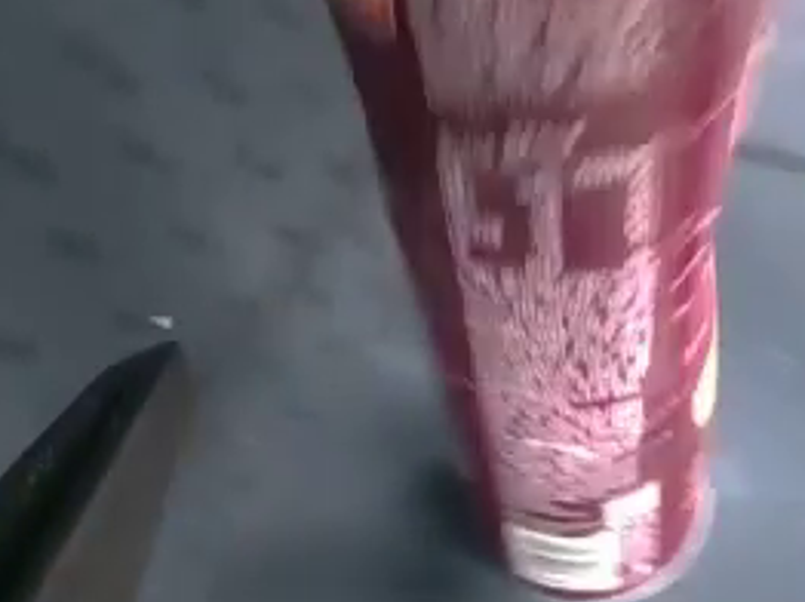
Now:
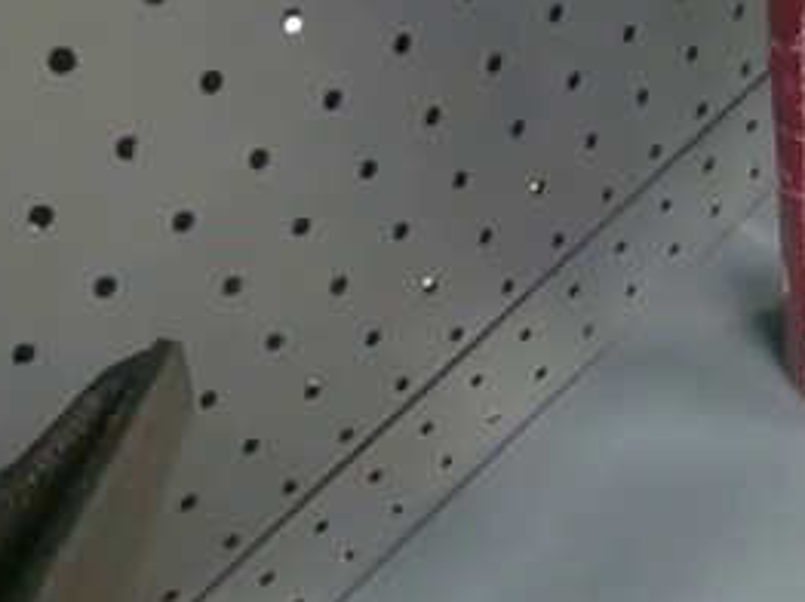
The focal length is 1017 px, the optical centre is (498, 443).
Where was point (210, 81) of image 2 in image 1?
out of view
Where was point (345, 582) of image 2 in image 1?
out of view
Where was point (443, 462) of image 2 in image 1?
out of view
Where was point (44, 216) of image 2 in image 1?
out of view
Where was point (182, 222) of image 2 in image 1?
out of view
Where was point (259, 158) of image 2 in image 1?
out of view
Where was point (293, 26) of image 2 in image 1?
out of view
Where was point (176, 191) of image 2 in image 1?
out of view
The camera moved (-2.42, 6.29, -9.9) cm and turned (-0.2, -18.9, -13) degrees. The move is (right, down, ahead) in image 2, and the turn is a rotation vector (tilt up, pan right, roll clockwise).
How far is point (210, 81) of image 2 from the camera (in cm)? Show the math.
Same point in image 1: out of view, so can't triangulate
Estimated depth ≈ 23.9 cm
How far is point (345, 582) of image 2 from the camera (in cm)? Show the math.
Same point in image 1: out of view, so can't triangulate
Estimated depth ≈ 36.6 cm
